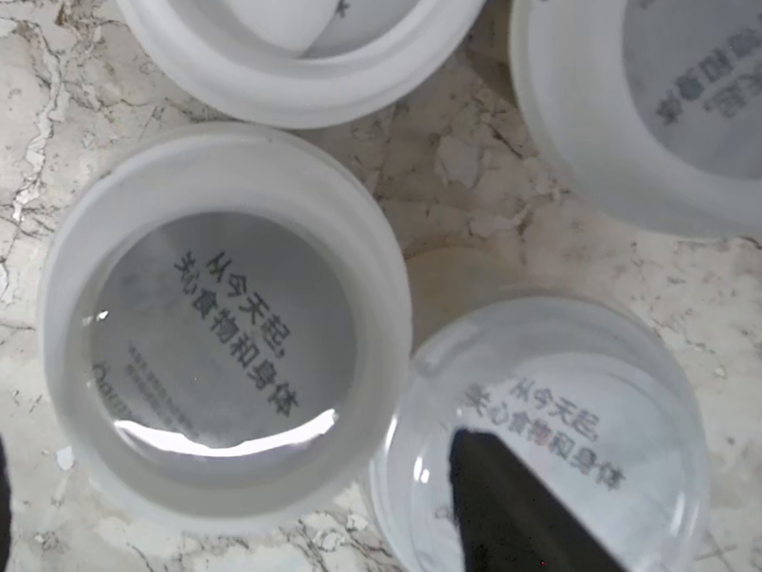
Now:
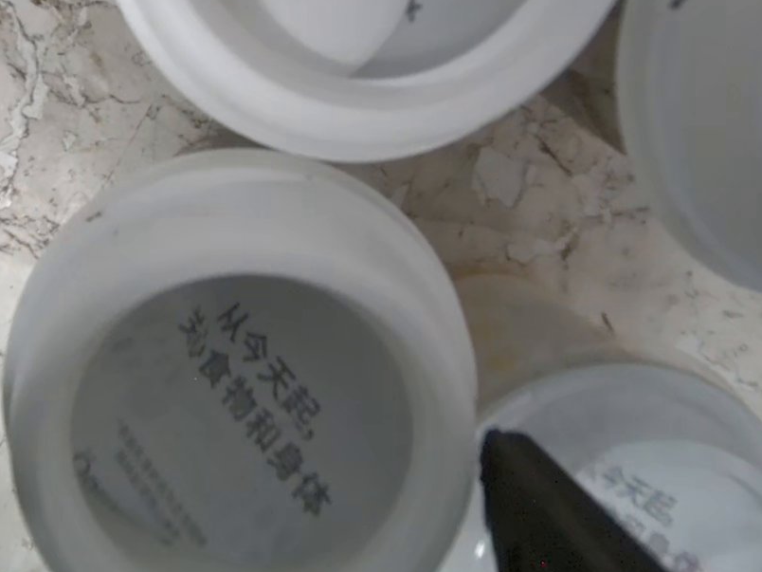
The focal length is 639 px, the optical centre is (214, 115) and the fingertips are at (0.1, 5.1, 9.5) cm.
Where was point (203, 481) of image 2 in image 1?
[195, 383]
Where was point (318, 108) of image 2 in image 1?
[273, 81]
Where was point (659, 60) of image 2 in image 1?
[536, 41]
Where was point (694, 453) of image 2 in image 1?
[602, 366]
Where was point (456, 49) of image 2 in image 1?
[375, 34]
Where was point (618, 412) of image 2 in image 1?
[540, 337]
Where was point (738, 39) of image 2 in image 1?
[585, 20]
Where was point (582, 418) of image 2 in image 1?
[510, 344]
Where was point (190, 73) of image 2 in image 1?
[176, 62]
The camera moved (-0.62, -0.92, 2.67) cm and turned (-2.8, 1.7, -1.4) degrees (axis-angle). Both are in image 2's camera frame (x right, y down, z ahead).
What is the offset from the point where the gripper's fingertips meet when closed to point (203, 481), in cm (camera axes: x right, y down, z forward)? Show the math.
Match in image 1: (195, 383)
Lens distortion: small
Without the rotation = (195, 383) rotated by (2.8, -1.7, 1.4) degrees = (170, 347)
Parallax in y = 347 - 481 = -134 px
Pixels from centre = 347 - 115 = 232 px
Depth = (focal length * move down - pixels from centre * move ahead) / parallax = (639 * (-0.92) - 232 * 2.67) / (-134) = (-587.88 - 619.44) / (-134) = -1207.32 / (-134) = 9.0 cm
Right of the camera: about -0.2 cm
Down from the camera: about 4.8 cm
Offset = (right, down, depth) - fingertips = (-0.2, 4.8, 9.0) - (0.1, 5.1, 9.5) = (-0.3, -0.3, -0.5) cm
Is that point where the fingertips would close? yes
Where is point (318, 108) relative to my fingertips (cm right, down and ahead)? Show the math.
Match in image 1: (273, 81)
Lens distortion: small
Without the rotation = (273, 81) rotated by (2.8, -1.7, 1.4) degrees = (255, 51)
Parallax in x = 255 - 318 = -63 px
Pixels from centre = 255 - 214 = 41 px
Depth = (focal length * move right - pixels from centre * move ahead) / parallax = (639 * (-0.62) - 41 * 2.67) / (-63) = (-396.18 - 109.47) / (-63) = -505.65 / (-63) = 8.0 cm
Right of the camera = (x - centre x) * depth / focal length = (318 - 214) * 8.0 / 639 = 1.3 cm
Down from the camera = (y - centre y) * depth / focal length = (108 - 115) * 8.0 / 639 = -0.1 cm
Offset = (right, down, depth) - fingertips = (1.3, -0.1, 8.0) - (0.1, 5.1, 9.5) = (1.2, -5.2, -1.5) cm
Is that point where the fingertips would close? no
